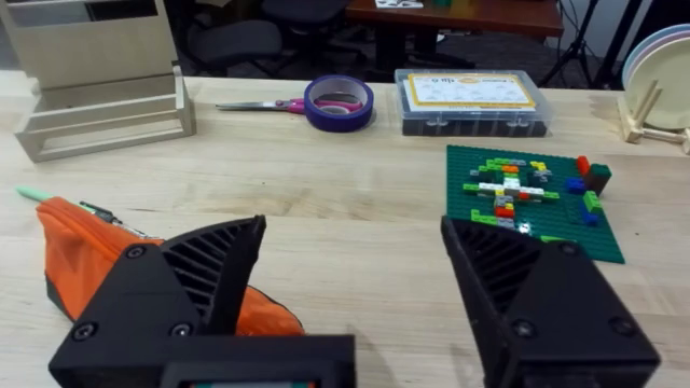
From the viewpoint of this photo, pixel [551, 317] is 11cm away.
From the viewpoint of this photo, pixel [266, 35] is 200cm away.
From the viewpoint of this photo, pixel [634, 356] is 10cm away.
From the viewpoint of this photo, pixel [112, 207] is 42cm away.
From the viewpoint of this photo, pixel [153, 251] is 14cm away.
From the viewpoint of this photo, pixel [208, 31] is 201cm away.
